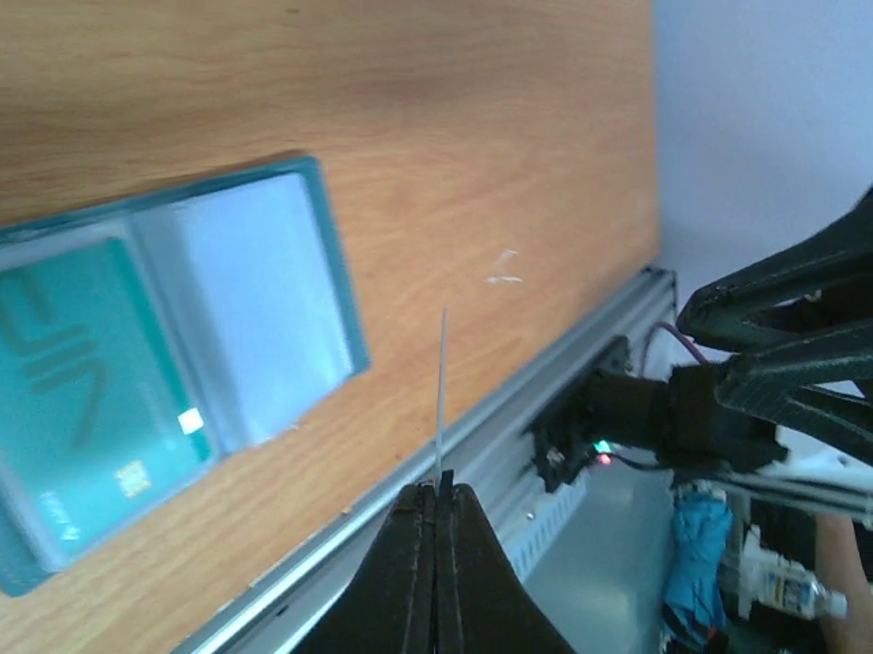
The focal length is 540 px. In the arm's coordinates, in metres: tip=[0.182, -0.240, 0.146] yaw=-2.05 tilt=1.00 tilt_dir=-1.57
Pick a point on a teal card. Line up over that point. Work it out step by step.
Teal card: at (101, 435)
Going straight down, the gripper lands at: (120, 411)
Gap right in the image ≈ -0.006 m
Gap up in the image ≈ -0.006 m
Image right, in the arm's axes = (cos(yaw), sin(yaw)) = (cos(-2.05), sin(-2.05)) = (-0.461, -0.887)
Image up, in the arm's axes = (-sin(yaw), cos(yaw)) = (0.887, -0.461)
Move = gap right × image right + gap up × image up = -0.006 × (-0.461, -0.887) + (-0.006) × (0.887, -0.461) = (-0.003, 0.008) m
Target = tip + move = (0.182, -0.240) + (-0.003, 0.008) = (0.179, -0.232) m
Length of the move = √((-0.003)² + 0.008²) = 0.009 m
Lined up already (within 0.02 m)? 0.009 < 0.02, so yes
